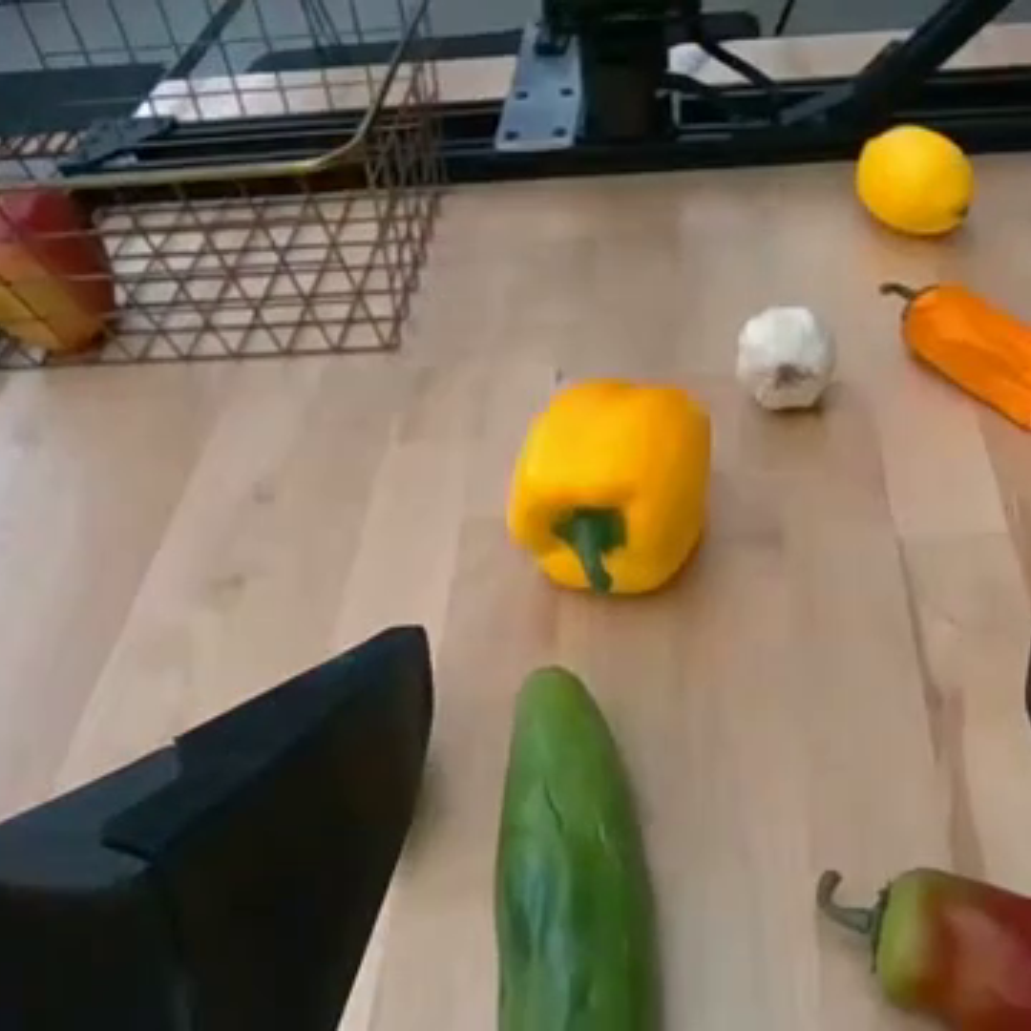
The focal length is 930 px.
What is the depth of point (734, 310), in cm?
49.6
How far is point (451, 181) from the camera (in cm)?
60.2
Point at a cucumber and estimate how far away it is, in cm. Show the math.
Pixel: (574, 900)
Edges: (500, 851), (643, 847)
Size in the image = √((643 − 500)² + (851 − 847)²) = 143 px
True size ≈ 4.4 cm
Depth = focal length × true size / size in the image = 930 × 4.4 / 143 = 28.6 cm
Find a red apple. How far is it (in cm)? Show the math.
Pixel: (15, 241)
Edges: (20, 190), (20, 339)
Size in the image = 339 − 190 = 149 px
True size ≈ 7.6 cm
Depth = focal length × true size / size in the image = 930 × 7.6 / 149 = 47.4 cm
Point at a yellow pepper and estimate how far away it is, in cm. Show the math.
Pixel: (614, 471)
Edges: (596, 591), (621, 383)
Size in the image = √((621 − 596)² + (591 − 383)²) = 209 px
True size ≈ 8.0 cm
Depth = focal length × true size / size in the image = 930 × 8.0 / 209 = 35.6 cm
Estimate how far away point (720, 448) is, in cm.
43.2
